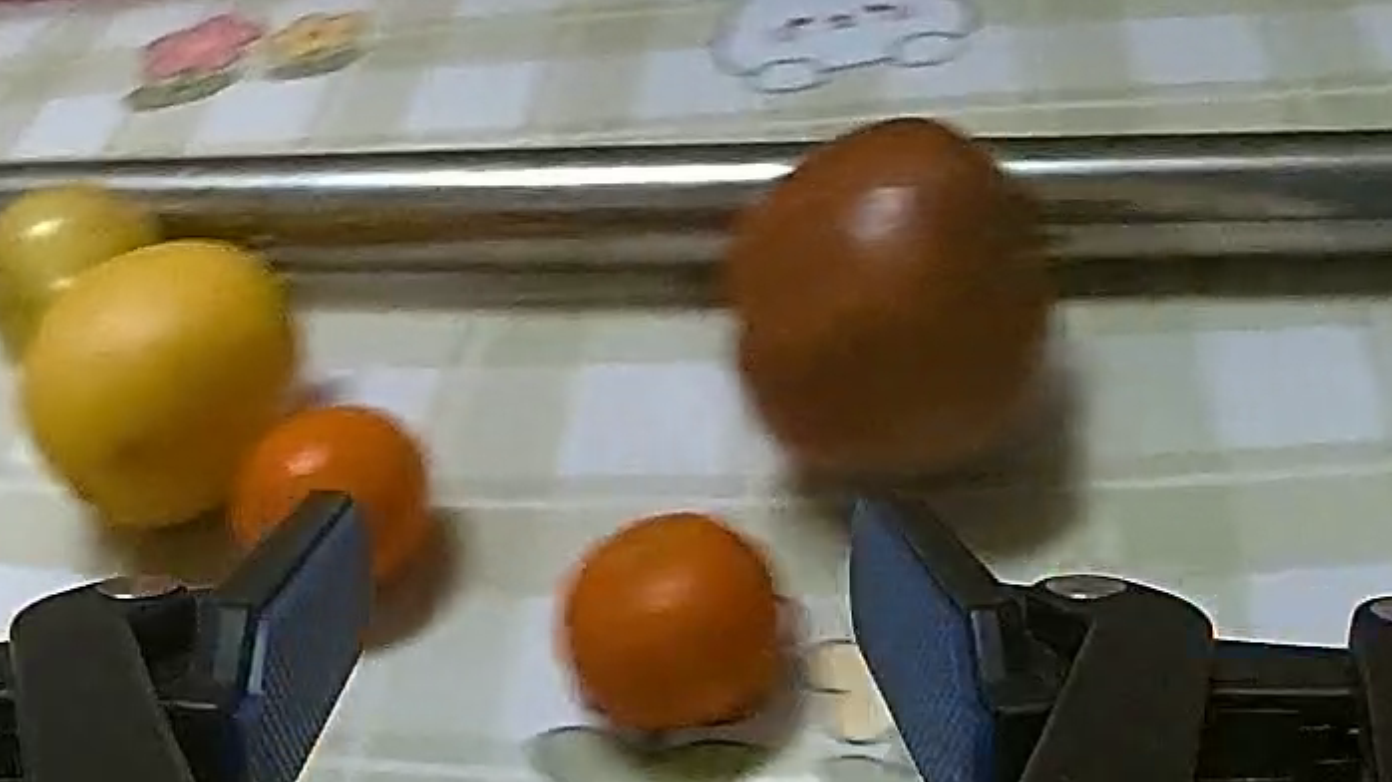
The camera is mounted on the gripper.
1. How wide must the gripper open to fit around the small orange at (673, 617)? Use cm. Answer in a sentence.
To fit around the small orange at (673, 617), the fingers should spread 3.5 cm.
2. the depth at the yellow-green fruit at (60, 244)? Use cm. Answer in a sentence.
From the lens, the yellow-green fruit at (60, 244) is about 31.6 cm away.
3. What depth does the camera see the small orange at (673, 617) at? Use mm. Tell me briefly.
The depth of the small orange at (673, 617) is 228 mm.
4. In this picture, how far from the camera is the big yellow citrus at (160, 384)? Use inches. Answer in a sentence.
In camera coordinates, the big yellow citrus at (160, 384) has a depth of 10.8 in.
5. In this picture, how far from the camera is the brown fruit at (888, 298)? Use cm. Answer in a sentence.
The estimated depth of the brown fruit at (888, 298) from the camera is 24.4 cm.
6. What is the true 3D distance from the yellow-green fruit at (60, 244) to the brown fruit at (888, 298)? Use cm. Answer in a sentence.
The yellow-green fruit at (60, 244) and the brown fruit at (888, 298) sit about 18.3 cm from each other.
